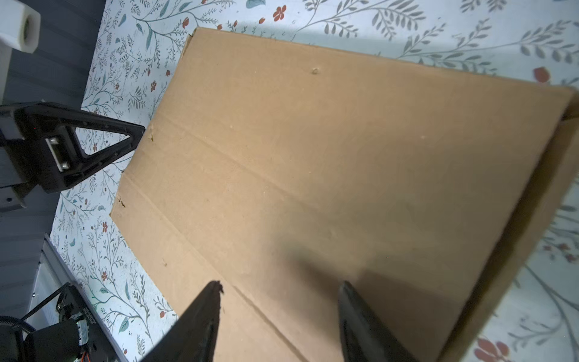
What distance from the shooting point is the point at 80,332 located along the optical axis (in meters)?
0.33

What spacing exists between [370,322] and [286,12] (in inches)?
10.23

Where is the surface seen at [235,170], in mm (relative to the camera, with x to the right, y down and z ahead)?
(-33, -4, 153)

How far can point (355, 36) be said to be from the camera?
0.18 meters

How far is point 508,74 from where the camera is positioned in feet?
0.43

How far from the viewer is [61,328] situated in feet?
1.06

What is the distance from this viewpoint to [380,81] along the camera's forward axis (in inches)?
4.63

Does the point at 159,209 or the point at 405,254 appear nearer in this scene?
the point at 405,254

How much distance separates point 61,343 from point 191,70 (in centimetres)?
43.4

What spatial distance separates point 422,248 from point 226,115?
15.4 cm

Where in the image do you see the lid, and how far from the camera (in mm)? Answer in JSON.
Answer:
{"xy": [312, 157], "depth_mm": 127}

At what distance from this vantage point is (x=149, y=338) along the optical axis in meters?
0.28

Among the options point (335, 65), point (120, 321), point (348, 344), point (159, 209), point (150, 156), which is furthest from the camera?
point (120, 321)

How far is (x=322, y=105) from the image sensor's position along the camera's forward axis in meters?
0.13

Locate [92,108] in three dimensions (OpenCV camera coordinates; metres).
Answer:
(-0.407, -0.139, 0.444)

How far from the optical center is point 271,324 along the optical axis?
0.12 meters

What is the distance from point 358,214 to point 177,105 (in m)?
0.19

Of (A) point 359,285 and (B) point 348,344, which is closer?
(B) point 348,344
